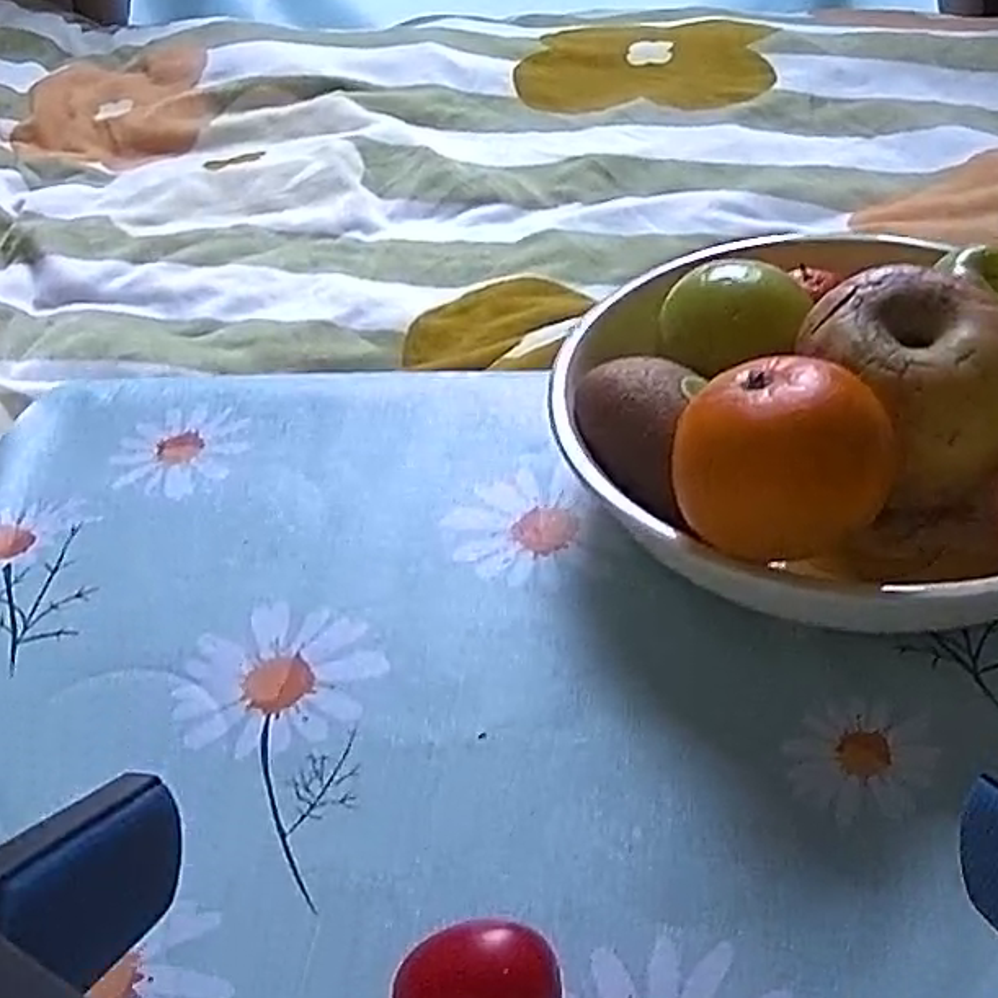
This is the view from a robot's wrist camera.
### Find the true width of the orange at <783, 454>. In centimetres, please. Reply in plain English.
From the image, the width of the orange at <783, 454> is estimated at 5.6 cm.

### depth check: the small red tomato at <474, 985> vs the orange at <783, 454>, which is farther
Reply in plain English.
Between the small red tomato at <474, 985> and the orange at <783, 454>, the object deeper in the scene is the orange.

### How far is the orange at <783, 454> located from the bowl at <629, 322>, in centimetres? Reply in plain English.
The segment joining the orange at <783, 454> and the bowl at <629, 322> has a length of 13.7 cm.

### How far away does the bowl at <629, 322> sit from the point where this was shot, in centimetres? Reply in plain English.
The z-distance from the camera to the bowl at <629, 322> is 41.2 cm.

